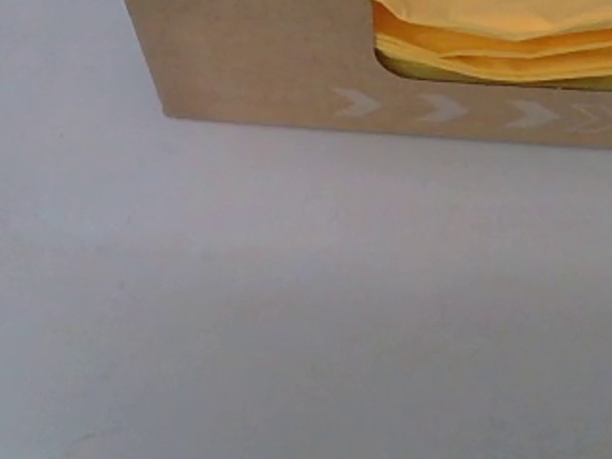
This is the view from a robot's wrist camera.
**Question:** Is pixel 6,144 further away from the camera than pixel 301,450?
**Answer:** Yes

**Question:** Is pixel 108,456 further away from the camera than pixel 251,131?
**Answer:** No

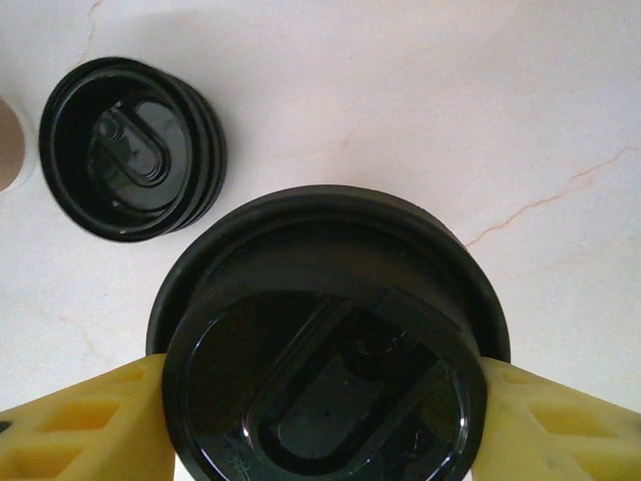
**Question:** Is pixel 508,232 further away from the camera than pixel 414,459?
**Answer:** Yes

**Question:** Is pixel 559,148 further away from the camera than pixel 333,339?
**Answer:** Yes

